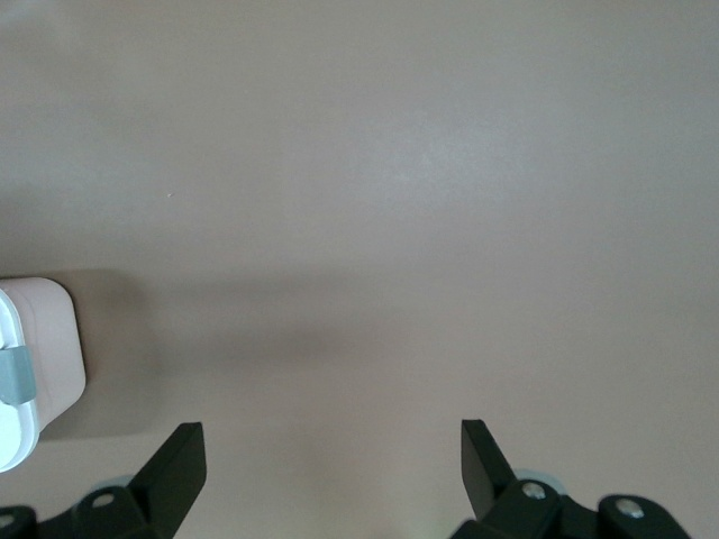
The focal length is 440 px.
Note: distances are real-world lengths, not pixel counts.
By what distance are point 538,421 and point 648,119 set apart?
0.449 m

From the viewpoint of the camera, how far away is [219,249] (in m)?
0.616

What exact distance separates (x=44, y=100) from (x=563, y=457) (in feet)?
2.964

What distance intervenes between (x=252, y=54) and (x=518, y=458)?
2.274ft

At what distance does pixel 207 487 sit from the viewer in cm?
67.1

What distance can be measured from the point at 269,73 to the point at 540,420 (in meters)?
0.628

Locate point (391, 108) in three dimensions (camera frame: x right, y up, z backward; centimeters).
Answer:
(3.9, 21.9, -58.2)

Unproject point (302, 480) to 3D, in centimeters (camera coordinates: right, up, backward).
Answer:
(-9.1, -32.1, -66.5)

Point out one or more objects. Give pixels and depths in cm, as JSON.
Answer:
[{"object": "box", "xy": [39, 366], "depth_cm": 53.0}]

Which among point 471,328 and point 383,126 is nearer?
point 383,126

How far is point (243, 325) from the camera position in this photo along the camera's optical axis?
0.631 metres

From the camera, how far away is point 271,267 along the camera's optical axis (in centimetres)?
61.8

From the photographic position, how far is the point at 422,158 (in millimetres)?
591

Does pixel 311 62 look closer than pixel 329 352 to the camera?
Yes

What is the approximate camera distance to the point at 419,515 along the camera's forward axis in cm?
67.1

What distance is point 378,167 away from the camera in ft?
1.950

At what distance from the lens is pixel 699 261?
1.979 feet
